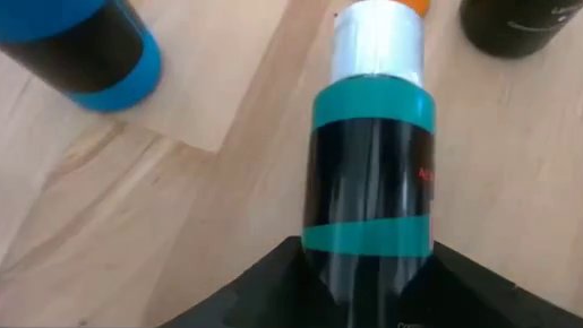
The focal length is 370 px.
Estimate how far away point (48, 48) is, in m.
0.087
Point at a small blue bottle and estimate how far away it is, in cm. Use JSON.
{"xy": [80, 41], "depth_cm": 9.0}
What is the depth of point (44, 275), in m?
0.109
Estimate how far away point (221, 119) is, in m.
0.120
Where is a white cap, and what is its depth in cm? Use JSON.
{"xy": [377, 26], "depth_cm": 9.5}
